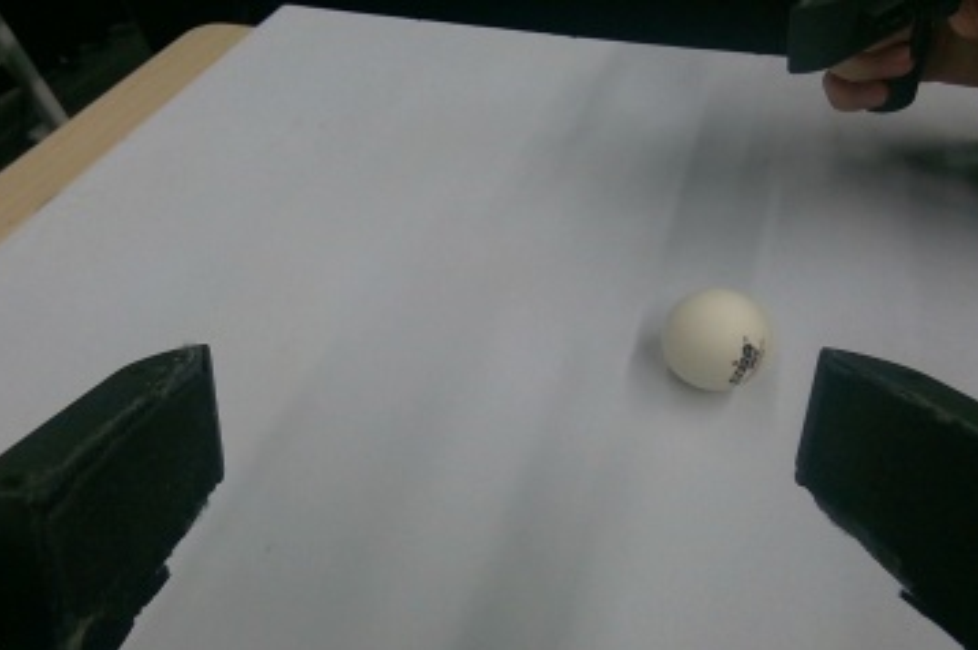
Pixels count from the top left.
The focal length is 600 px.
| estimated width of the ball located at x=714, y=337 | 3.9 cm |
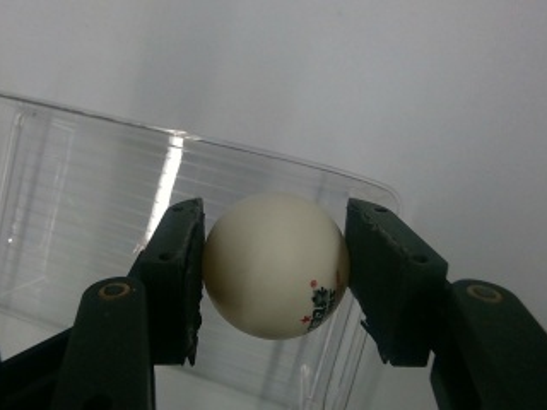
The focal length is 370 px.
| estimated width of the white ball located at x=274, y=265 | 3.3 cm |
